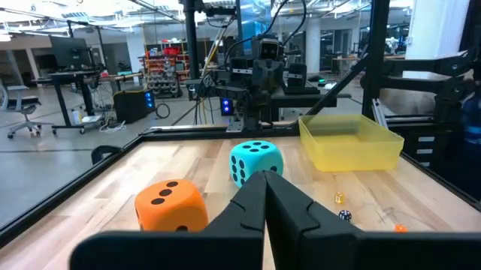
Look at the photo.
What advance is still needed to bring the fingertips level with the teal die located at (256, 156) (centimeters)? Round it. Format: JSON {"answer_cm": 30}
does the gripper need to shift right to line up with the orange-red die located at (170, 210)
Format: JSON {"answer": false}
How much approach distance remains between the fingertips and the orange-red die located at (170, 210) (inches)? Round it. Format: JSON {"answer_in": 6}
